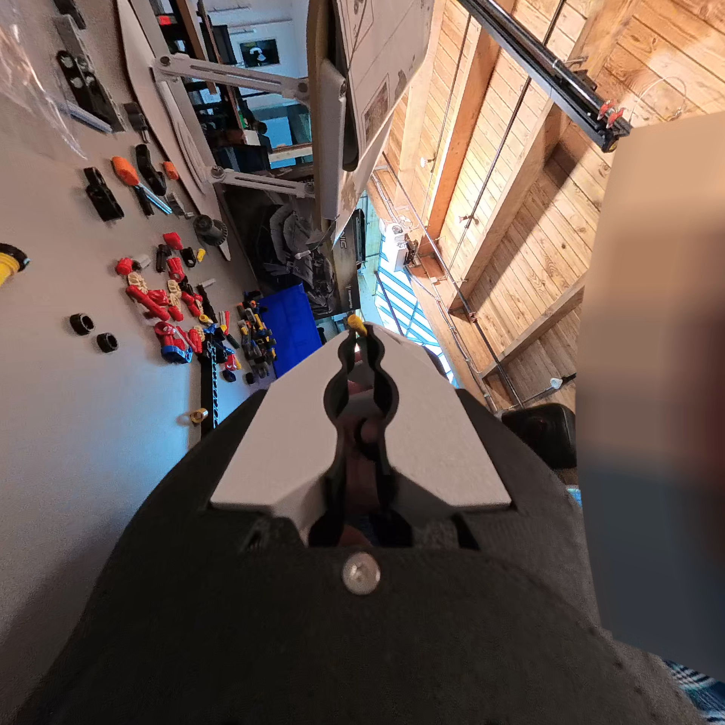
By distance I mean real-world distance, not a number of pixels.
What is the Euclidean distance between the spot at pixel (10, 165) and the spot at pixel (228, 257)? Answer: 13.9 in
In this image, is the spot at pixel (506, 367) over 300 in away from the camera? Return a boolean. Answer: false
How far is the spot at pixel (10, 165) from me, looking through this camera? Answer: 4.1 in
The spot at pixel (29, 163) or the spot at pixel (232, 202), which one's closer? Answer: the spot at pixel (29, 163)
how far away is the spot at pixel (454, 388) from the camera in this shot Answer: 3.7 in
What's the depth of the spot at pixel (228, 257) in this frame? Answer: 17.3 in
Depth estimate for the spot at pixel (503, 99), please. Answer: 125.5 in
